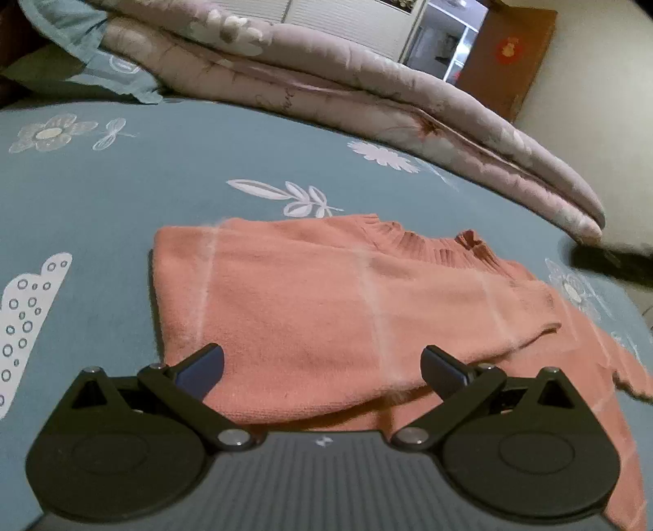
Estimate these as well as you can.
What's the spatial distance between point column 415, row 318 and point column 358, row 110? Answer in inches.

20.2 inches

Which would the camera see as farther away: point column 194, row 241 or point column 219, row 106?

point column 219, row 106

Quick one: depth of point column 358, row 110? Answer in inches.

22.0 inches

what depth is point column 332, row 266 at
Answer in inches.

8.5 inches

Do you think point column 415, row 318 or point column 388, row 420 is closer to the camera?

point column 388, row 420

